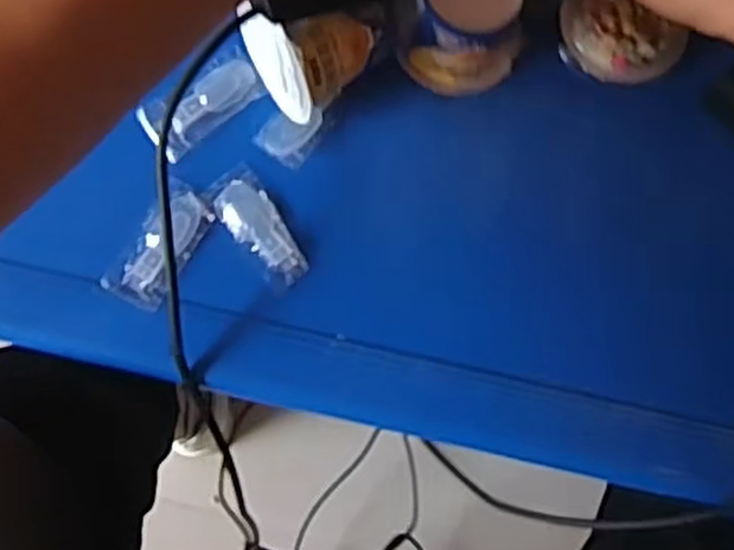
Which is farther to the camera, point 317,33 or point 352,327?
point 352,327

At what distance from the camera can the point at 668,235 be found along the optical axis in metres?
0.441

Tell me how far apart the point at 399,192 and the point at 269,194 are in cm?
6.8

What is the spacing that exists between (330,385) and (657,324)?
17.0cm

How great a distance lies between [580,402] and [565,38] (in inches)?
7.55

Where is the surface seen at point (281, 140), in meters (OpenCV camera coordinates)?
(-0.044, -0.070, 0.435)

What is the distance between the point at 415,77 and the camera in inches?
17.48

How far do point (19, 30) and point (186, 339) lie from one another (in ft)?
0.704

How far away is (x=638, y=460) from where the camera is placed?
0.445 metres

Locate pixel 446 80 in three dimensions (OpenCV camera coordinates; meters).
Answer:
(0.041, -0.102, 0.441)

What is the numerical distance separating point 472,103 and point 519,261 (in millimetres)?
87

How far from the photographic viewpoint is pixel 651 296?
1.453ft

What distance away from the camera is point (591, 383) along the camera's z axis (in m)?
0.443

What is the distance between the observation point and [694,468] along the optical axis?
44.3 centimetres

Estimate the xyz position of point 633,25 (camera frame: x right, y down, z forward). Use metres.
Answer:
(0.137, -0.128, 0.432)

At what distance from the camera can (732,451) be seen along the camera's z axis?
1.450 ft

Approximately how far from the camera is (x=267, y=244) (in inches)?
17.19

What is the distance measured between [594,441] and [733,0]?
0.223m

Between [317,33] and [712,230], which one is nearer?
[317,33]

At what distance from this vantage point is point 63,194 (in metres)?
0.440
